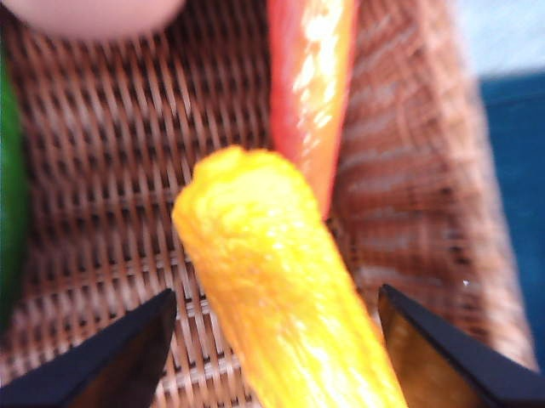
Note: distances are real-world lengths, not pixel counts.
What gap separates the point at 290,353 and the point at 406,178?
7.2 centimetres

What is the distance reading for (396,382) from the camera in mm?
122

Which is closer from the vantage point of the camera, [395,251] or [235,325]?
[235,325]

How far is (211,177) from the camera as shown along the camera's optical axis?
113mm

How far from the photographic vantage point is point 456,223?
125 mm

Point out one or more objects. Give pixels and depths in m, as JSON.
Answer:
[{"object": "corn", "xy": [280, 297], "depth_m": 0.112}]

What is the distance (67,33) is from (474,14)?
182mm

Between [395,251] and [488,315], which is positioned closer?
[488,315]

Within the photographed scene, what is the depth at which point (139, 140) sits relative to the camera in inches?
6.09

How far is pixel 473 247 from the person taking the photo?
0.122 metres

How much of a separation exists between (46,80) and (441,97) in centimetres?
14.4

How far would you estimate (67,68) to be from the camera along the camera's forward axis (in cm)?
15.1

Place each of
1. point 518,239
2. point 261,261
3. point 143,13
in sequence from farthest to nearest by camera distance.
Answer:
1. point 518,239
2. point 143,13
3. point 261,261

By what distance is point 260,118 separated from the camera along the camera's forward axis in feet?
0.538

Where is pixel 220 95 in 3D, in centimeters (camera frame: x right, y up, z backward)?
(-2.4, 4.6, -16.1)

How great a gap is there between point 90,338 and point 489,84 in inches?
7.81

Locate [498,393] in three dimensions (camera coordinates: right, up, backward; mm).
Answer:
(38, -33, -68)

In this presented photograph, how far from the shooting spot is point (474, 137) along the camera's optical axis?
124mm
